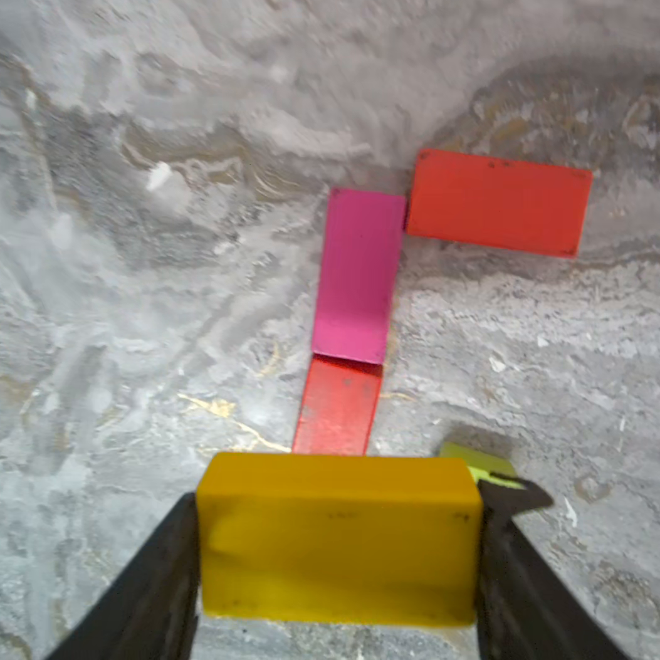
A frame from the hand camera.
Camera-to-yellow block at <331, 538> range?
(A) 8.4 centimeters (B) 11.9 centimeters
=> (A)
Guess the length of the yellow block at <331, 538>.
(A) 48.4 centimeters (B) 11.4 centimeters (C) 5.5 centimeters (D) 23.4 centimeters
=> (C)
